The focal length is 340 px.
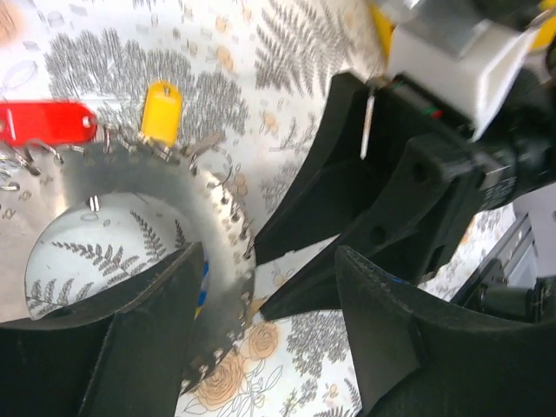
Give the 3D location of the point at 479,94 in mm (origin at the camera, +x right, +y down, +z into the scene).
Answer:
(77, -43, 124)

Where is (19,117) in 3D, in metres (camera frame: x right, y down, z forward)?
(-0.121, -0.045, 0.161)

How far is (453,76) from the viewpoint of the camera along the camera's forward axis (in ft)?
0.426

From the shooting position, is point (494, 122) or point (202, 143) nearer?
point (494, 122)

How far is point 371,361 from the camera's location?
97 millimetres

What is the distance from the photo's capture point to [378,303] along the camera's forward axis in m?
0.090

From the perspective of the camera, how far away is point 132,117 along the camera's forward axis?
0.208 meters

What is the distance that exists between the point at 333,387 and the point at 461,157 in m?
0.240

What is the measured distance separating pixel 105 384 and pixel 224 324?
0.384 ft

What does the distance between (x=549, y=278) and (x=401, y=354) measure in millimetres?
471

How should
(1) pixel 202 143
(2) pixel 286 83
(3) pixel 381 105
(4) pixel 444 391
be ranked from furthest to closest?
1. (2) pixel 286 83
2. (1) pixel 202 143
3. (3) pixel 381 105
4. (4) pixel 444 391

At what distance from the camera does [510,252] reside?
59.6 centimetres

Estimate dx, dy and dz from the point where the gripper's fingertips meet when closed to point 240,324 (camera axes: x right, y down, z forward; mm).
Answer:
(-15, 42, 33)

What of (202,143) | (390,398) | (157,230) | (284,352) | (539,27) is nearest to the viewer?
(390,398)

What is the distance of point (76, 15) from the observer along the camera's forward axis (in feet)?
0.638

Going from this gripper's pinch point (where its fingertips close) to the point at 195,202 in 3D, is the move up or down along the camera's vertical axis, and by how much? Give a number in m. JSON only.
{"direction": "up", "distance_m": 0.023}

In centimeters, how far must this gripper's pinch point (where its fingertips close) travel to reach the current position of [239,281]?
4.0

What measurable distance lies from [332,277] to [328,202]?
0.046m

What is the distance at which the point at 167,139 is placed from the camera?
21.3cm

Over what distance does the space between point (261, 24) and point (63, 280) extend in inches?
9.54

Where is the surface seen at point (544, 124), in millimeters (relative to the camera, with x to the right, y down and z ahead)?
(132, -42, 162)

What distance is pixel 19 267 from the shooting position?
15.9 cm

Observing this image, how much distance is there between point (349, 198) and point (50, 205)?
0.514 feet

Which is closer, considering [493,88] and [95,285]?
[493,88]

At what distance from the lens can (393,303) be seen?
8.3cm

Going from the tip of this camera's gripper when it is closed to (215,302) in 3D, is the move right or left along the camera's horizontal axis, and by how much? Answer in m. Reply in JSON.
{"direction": "left", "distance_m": 0.028}
